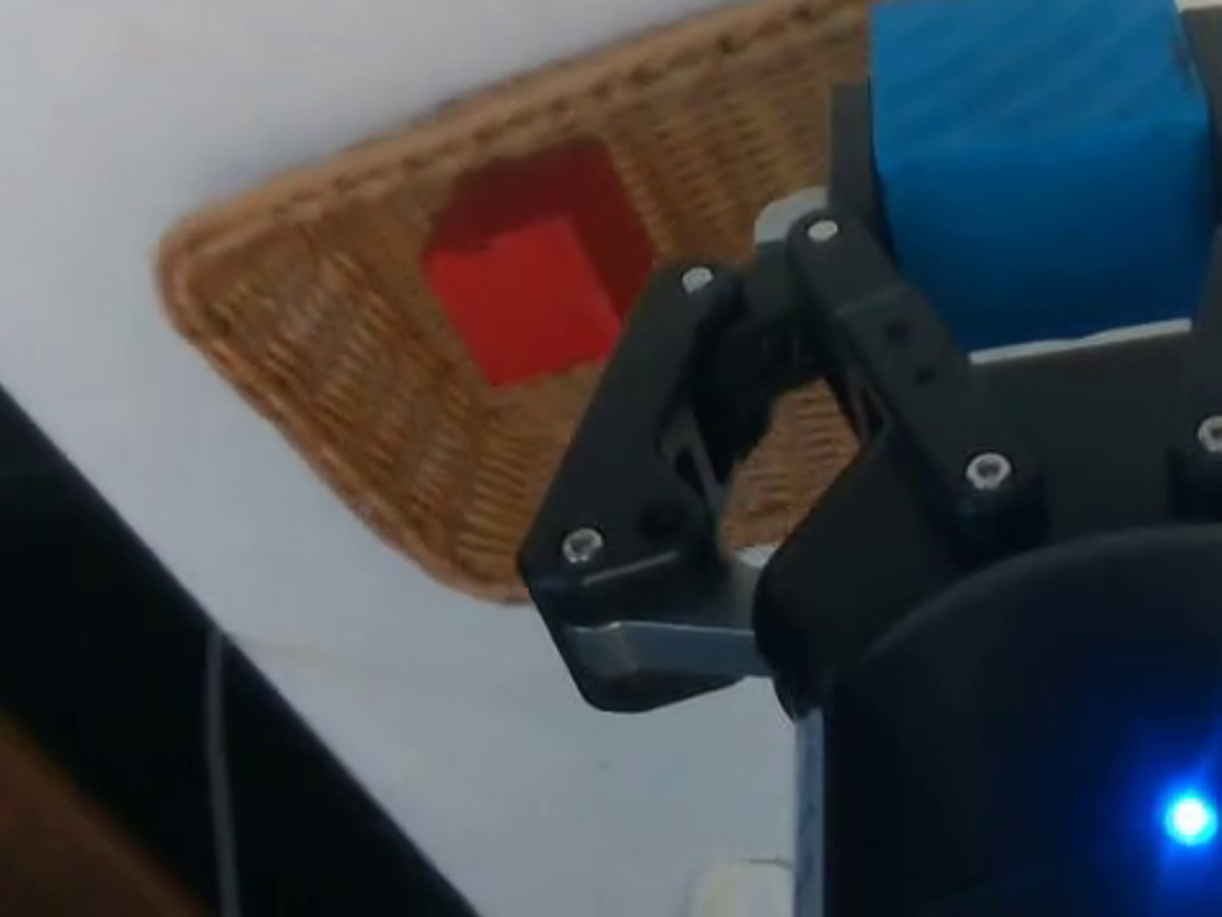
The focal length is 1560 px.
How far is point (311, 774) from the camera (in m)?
0.790
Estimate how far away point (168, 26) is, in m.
0.487
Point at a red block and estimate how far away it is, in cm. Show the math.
Position in the image: (540, 255)
Edge pixels: (448, 312), (637, 218)
Span in the image = √((637 - 448)² + (312 - 218)²) = 211 px
Real span ≈ 6.6 cm
Depth = focal length · real span / span in the image = 1560 · 6.6 / 211 = 48.8 cm
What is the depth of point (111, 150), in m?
0.519
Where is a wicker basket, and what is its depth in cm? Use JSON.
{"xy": [293, 281], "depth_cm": 50.2}
